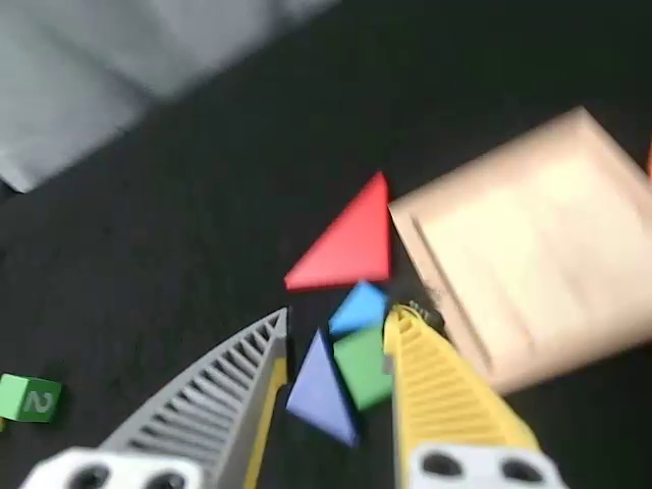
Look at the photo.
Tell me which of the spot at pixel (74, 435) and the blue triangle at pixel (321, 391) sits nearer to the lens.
the blue triangle at pixel (321, 391)
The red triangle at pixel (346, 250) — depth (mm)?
289 mm
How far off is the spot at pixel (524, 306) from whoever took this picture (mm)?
229 mm
